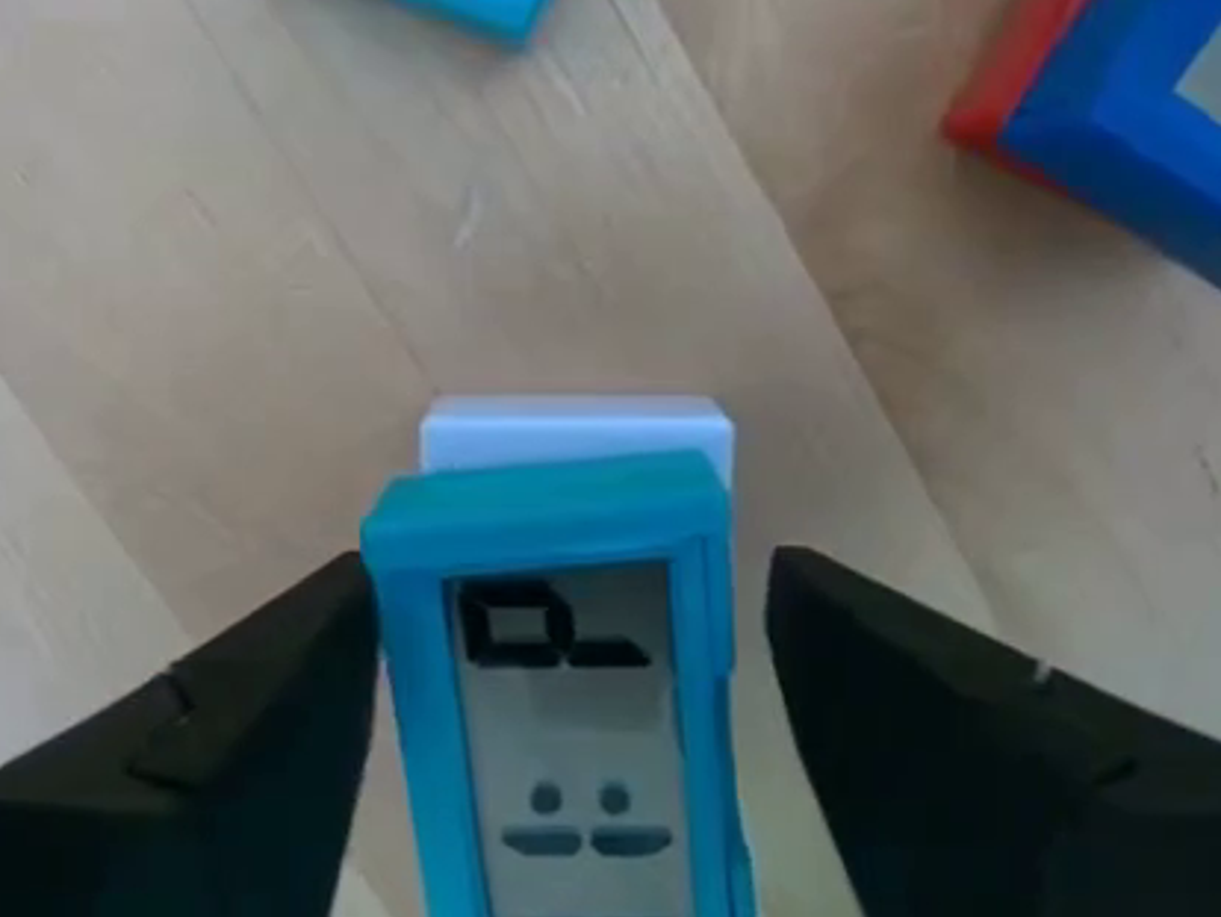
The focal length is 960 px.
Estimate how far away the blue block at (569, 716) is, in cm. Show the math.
Actual span: about 3.3 cm
Edges: (399, 728), (726, 706)
Span in pixels = sqrt((726 - 399)^2 + (728 - 706)^2) = 328 px
Distance = focal length * actual span / span in pixels = 960 * 3.3 / 328 = 9.7 cm
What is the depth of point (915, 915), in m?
0.077
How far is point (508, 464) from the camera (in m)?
0.104
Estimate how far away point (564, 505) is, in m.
0.092
